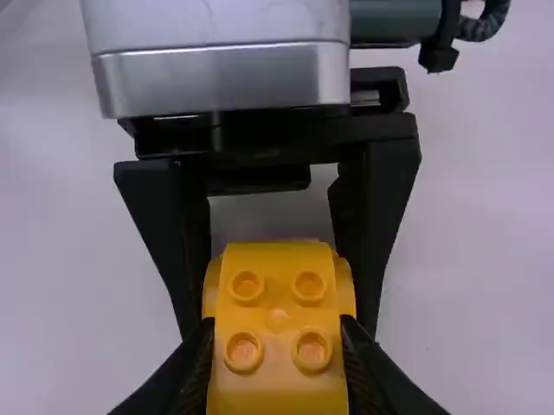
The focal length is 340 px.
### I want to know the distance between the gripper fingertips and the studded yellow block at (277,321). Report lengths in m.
0.006

